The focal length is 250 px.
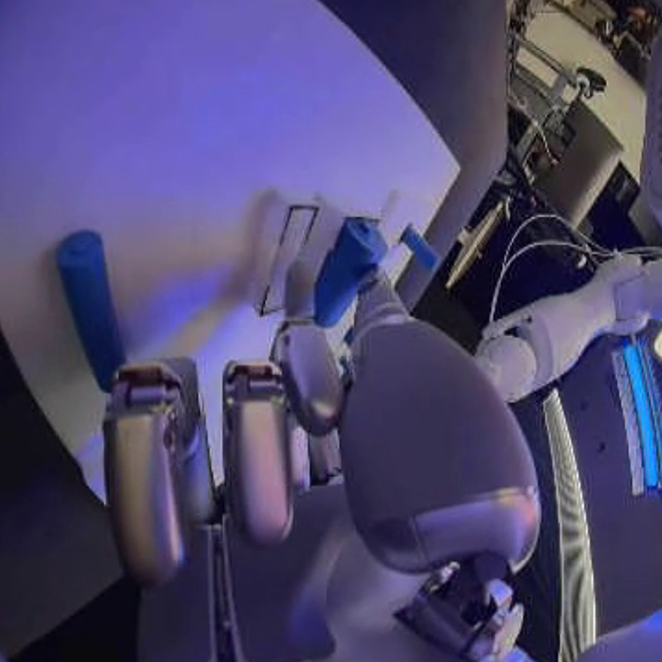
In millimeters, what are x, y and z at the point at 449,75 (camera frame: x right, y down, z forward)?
(85, -153, 135)

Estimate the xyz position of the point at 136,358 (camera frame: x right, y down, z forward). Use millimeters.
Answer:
(-91, 10, 97)

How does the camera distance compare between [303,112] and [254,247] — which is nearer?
[303,112]

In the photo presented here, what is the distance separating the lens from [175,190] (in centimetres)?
7.3

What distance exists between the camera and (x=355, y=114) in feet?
0.35

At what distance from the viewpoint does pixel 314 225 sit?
0.12m

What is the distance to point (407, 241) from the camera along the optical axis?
0.23 meters

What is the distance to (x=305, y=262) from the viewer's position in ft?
0.43

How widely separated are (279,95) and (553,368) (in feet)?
1.43

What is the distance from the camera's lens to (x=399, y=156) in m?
0.16

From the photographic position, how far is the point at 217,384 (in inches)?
6.41

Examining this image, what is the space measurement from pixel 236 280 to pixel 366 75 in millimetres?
105

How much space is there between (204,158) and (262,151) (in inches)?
0.95

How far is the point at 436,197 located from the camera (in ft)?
0.87

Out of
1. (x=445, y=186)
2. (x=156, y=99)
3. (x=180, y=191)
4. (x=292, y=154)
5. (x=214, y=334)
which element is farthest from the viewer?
(x=445, y=186)

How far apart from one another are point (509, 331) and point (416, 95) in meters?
0.34

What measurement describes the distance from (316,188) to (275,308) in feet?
0.19

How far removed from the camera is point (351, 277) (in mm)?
133

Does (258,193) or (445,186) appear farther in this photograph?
(445,186)

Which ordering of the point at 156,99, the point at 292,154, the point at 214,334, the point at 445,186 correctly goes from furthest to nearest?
the point at 445,186 > the point at 214,334 > the point at 292,154 > the point at 156,99

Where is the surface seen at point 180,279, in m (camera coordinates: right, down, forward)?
(-0.064, -0.018, 0.095)

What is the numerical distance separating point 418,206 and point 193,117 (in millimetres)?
229

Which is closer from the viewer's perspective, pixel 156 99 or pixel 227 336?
pixel 156 99
